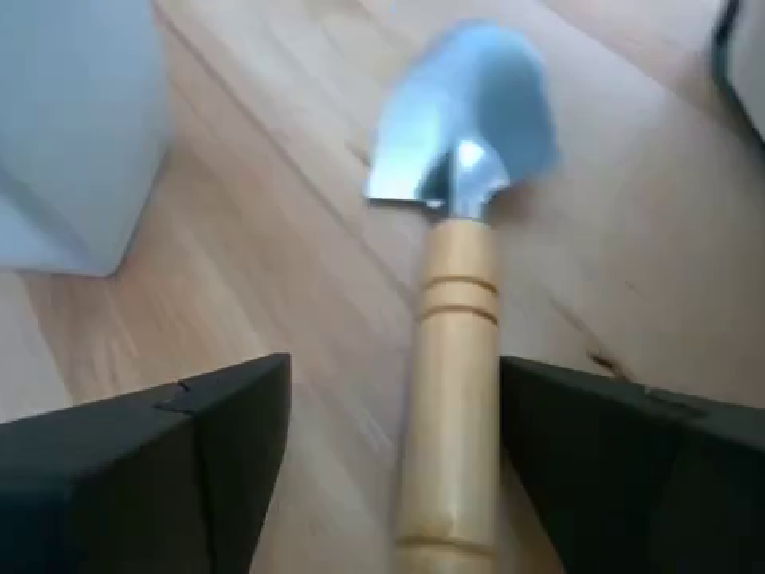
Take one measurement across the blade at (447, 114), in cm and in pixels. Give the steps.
Actual span ≈ 4.0 cm
Opposite edges: (379, 127), (543, 96)
Span in the image = √((543 - 379)² + (127 - 96)²) = 167 px
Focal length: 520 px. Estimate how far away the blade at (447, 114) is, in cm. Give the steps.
Depth = focal length × actual span / span in the image = 520 × 4.0 / 167 = 12.5 cm
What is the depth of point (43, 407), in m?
0.110
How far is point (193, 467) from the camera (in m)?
0.060
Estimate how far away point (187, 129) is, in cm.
14.0
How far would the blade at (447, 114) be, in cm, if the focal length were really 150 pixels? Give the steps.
Depth = focal length × actual span / span in the image = 150 × 4.0 / 167 = 3.6 cm
